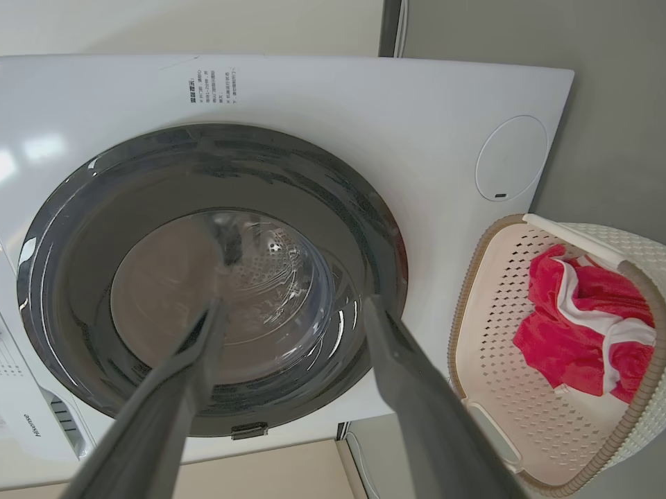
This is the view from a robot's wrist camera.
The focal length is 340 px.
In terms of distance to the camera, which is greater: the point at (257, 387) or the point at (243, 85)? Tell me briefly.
The point at (257, 387), by depth.
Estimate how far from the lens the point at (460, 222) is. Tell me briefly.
It's roughly 50.5 centimetres from the lens.
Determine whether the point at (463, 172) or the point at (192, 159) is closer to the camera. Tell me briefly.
Closer: the point at (192, 159)
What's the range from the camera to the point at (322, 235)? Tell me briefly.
That's 41.8 centimetres.
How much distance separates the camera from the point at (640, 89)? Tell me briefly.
Depth: 40.0 centimetres.
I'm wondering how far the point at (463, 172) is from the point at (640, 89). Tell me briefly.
Estimated: 20.1 centimetres.
